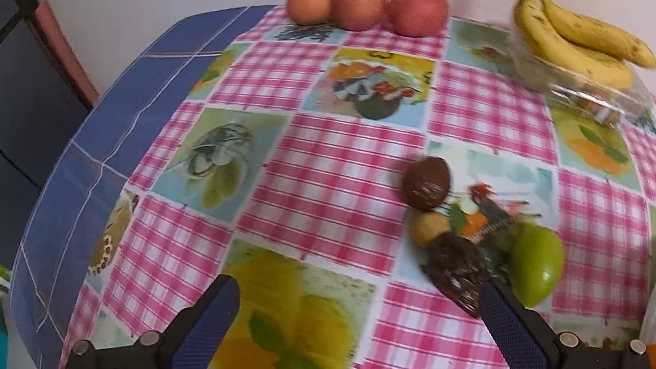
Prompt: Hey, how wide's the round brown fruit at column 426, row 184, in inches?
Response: about 1.4 inches

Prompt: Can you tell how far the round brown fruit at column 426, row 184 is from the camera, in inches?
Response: about 7.4 inches

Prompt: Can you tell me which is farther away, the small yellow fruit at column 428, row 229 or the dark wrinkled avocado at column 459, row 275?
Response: the small yellow fruit

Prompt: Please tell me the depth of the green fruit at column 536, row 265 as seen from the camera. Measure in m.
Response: about 0.149 metres

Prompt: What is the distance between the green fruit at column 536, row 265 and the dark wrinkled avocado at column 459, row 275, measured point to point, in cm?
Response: about 5.2 centimetres

